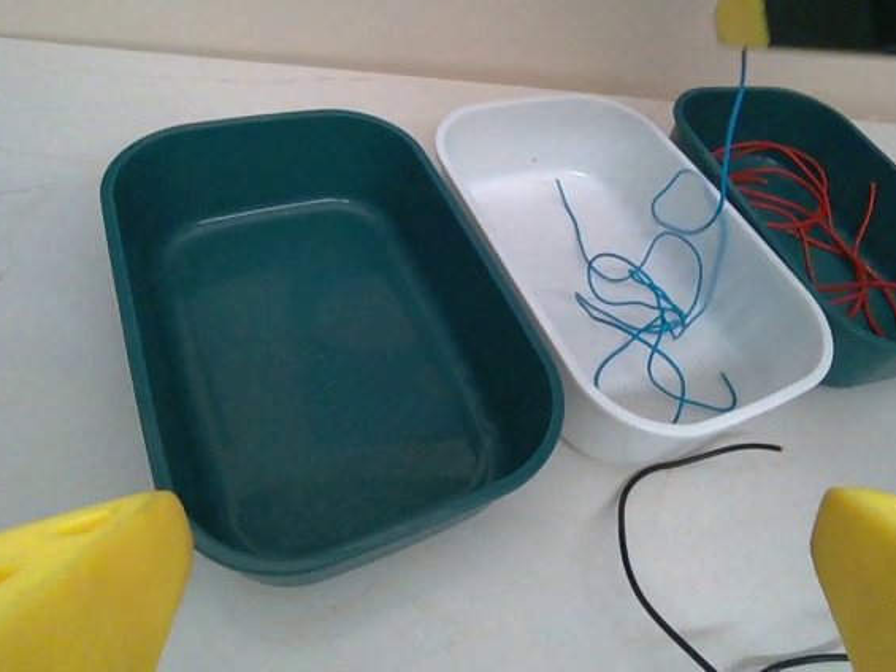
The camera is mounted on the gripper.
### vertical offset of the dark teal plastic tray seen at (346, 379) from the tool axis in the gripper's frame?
110 mm down.

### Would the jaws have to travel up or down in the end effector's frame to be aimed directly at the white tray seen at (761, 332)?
Down.

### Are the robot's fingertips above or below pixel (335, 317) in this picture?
Below.

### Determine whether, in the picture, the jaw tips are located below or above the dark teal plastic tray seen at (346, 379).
Below.

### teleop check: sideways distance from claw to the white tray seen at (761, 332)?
159 mm to the right.

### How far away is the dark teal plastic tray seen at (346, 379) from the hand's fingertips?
About 243 mm.

